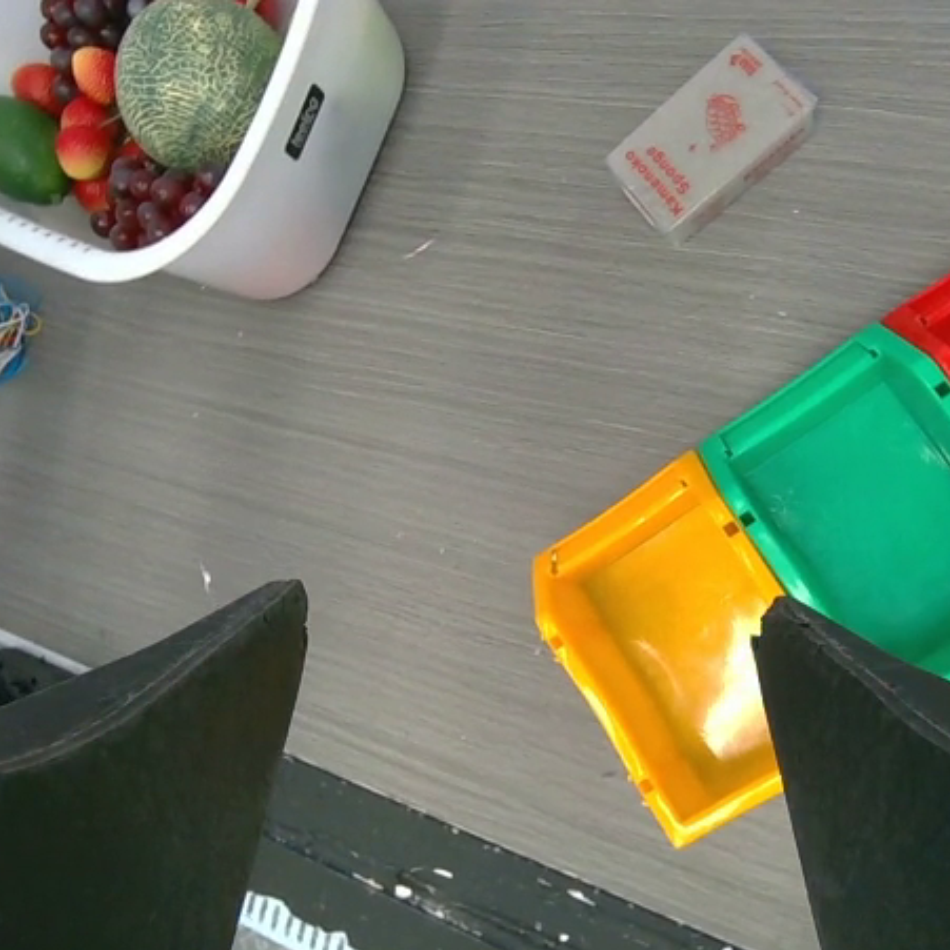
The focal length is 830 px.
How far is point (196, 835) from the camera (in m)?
0.105
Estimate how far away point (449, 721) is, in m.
0.550
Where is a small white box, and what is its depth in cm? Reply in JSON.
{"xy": [742, 114], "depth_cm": 48.8}
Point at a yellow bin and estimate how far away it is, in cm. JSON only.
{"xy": [654, 599], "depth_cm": 50.8}
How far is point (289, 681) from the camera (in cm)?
14.4
